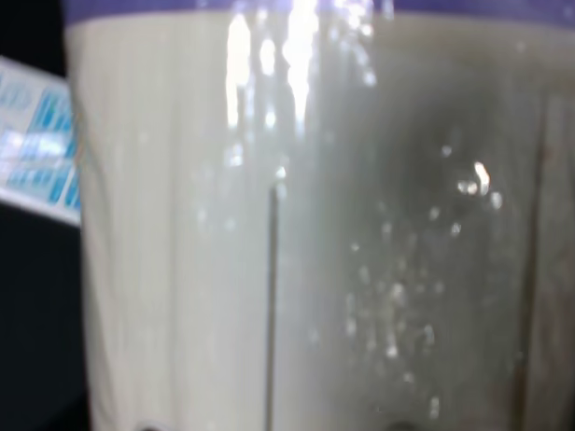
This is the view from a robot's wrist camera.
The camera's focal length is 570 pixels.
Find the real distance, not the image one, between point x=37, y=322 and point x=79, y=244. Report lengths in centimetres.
4.5 cm
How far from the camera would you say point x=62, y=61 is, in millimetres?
317 mm
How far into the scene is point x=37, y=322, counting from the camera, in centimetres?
30.3 cm
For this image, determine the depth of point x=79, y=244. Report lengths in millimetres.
310 mm
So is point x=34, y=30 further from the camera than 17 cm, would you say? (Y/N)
Y
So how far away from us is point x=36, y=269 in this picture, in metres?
0.306 m
